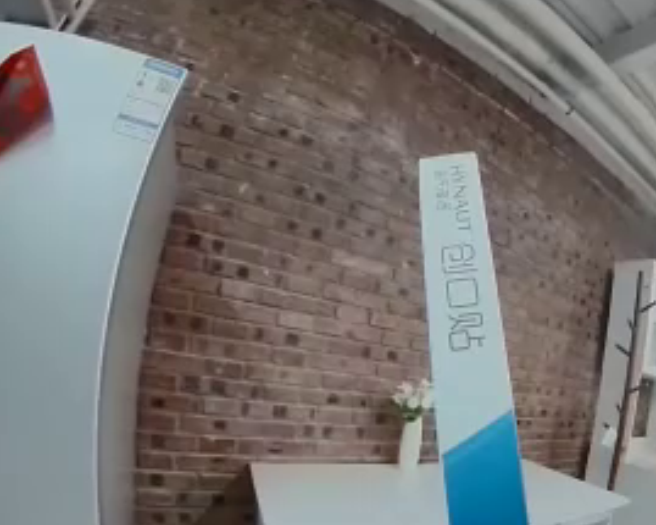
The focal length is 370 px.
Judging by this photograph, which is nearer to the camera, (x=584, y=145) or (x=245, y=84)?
(x=245, y=84)

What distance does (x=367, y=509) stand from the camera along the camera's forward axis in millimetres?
640

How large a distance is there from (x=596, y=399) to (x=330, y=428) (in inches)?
48.49

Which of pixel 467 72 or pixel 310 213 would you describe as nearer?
pixel 310 213

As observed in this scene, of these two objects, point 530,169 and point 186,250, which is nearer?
point 186,250

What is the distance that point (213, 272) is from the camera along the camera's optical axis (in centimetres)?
89.4

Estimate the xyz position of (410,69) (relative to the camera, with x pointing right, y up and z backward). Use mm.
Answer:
(216, 614, -1157)

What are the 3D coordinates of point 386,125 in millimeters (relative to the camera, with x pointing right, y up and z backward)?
(148, 396, -1094)

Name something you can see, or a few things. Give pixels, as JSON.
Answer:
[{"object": "box", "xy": [474, 374]}]

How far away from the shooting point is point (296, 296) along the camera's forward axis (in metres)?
0.942

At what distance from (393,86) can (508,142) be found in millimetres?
468

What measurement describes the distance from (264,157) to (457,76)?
2.370 feet

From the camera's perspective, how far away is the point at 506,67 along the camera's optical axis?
1.210 metres

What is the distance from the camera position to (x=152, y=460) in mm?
777

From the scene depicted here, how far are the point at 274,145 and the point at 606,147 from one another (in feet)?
4.368

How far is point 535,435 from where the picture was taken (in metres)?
1.112

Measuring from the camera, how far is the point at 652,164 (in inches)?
49.99

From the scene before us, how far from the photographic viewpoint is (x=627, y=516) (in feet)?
2.916
